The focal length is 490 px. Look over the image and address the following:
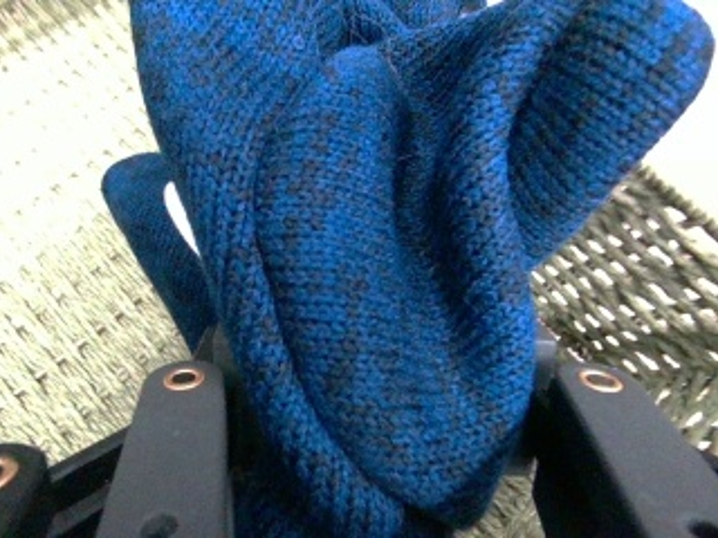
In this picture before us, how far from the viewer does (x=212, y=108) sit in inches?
2.73

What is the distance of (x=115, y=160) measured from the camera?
0.797 ft

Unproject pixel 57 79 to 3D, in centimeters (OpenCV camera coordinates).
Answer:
(-16.5, -10.4, 25.2)

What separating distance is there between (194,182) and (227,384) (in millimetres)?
32

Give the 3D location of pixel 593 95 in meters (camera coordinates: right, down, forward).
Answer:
(0.029, -0.022, 0.063)

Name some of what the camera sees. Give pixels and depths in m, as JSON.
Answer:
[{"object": "blue knitted cloth", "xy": [382, 279], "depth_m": 0.071}]

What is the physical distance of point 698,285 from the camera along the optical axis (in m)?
0.17

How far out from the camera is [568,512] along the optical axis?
0.227 feet

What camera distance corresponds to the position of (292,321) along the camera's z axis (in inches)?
2.67

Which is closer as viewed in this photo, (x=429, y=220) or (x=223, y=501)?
(x=223, y=501)

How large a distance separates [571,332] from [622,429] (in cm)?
18.7

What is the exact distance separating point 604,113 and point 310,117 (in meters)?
0.04

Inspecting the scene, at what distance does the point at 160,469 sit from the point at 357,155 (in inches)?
1.91

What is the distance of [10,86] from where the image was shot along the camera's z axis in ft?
0.81

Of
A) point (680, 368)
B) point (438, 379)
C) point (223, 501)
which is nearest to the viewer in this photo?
point (223, 501)

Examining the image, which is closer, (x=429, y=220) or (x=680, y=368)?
(x=429, y=220)

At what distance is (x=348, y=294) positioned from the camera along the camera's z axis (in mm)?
68

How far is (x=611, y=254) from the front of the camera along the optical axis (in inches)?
7.41
